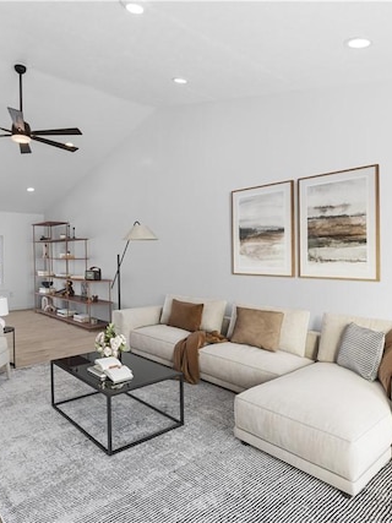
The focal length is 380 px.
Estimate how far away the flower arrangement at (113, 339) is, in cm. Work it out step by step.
Edge pixels: (100, 331), (120, 354)
Physical size ≈ 25.7 cm
Size in pixels = √((120 − 100)² + (354 − 331)²) = 30 px
Depth = focal length × physical size ÷ size in pixels = 380 × 25.7 ÷ 30 = 325.5 cm
